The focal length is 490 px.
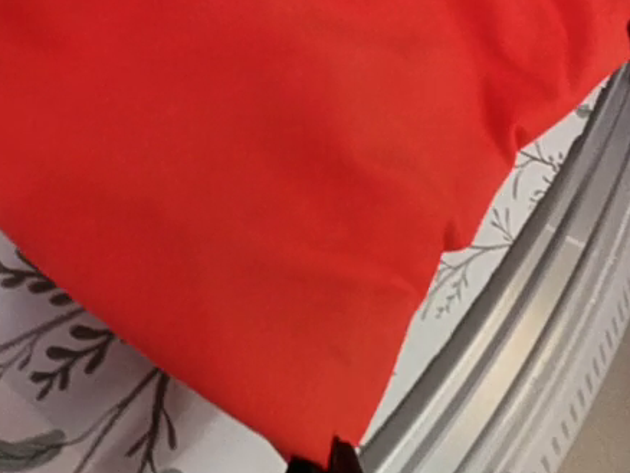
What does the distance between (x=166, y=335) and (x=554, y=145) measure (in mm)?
194

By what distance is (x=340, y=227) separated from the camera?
135 mm

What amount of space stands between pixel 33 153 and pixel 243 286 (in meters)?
0.059

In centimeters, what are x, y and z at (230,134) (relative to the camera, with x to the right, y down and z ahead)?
(-2.1, -2.6, 12.0)

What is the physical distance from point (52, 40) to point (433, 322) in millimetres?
146

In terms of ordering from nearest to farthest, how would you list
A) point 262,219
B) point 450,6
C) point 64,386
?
1. point 64,386
2. point 262,219
3. point 450,6

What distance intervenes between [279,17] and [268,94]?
2.4 cm

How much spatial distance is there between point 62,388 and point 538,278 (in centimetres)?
19.3

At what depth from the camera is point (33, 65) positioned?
0.093 metres

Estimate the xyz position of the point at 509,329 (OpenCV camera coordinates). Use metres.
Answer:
(0.082, 0.040, 0.195)

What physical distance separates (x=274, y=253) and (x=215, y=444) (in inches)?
2.16

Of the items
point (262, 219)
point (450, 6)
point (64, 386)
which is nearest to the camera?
point (64, 386)

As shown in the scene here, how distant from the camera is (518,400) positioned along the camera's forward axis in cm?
20.1

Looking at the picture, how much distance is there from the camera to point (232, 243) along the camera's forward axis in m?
0.119

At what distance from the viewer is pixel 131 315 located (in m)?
0.106

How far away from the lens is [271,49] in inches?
4.95

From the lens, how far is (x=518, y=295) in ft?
0.649

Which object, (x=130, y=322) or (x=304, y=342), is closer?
(x=130, y=322)

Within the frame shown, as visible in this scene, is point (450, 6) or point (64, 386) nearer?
point (64, 386)

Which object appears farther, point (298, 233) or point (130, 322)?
point (298, 233)

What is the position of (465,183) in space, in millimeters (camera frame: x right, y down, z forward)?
(53, -18, 166)

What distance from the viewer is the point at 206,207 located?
116 millimetres

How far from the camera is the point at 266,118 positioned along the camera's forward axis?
4.91 inches
